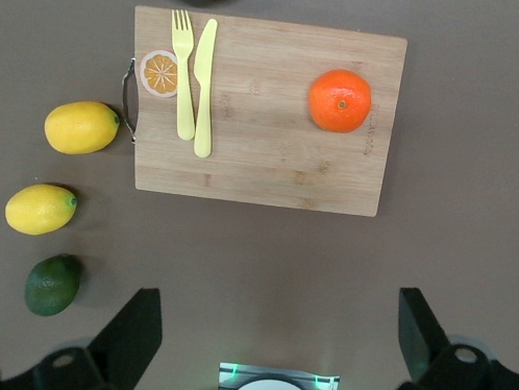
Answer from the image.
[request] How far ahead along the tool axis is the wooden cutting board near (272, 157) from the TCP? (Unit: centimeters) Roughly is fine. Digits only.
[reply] 37
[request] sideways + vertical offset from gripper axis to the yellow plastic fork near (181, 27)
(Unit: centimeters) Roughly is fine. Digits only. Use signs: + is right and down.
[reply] -14, -17
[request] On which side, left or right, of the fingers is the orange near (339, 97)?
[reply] right
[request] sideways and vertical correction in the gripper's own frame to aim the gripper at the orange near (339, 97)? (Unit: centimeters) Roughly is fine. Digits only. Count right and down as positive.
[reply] 5, -9
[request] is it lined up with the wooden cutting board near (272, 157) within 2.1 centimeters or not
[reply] No.
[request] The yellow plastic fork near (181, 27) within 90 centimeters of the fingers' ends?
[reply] Yes.
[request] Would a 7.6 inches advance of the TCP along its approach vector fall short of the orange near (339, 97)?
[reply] Yes.
